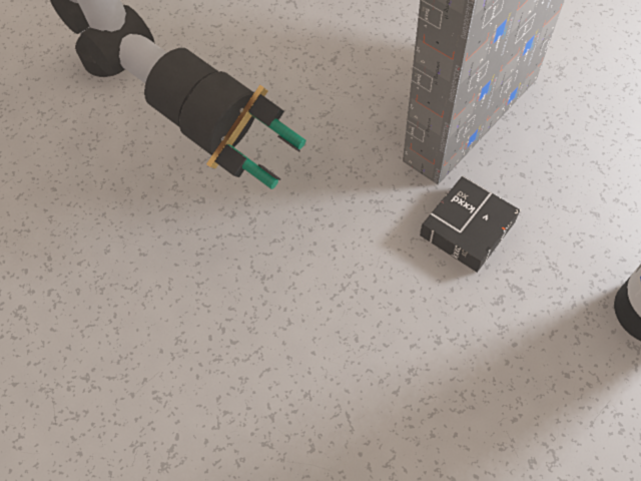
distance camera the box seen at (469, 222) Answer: 0.711 m
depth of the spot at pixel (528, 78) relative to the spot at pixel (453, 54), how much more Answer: 0.210 m
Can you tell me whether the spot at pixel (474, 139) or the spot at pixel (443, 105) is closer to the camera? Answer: the spot at pixel (443, 105)
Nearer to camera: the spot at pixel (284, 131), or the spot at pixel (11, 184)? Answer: the spot at pixel (284, 131)
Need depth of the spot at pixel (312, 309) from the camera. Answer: 0.701 m
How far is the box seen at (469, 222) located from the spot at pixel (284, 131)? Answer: 0.224 m
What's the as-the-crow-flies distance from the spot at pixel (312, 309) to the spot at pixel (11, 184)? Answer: 0.402 m
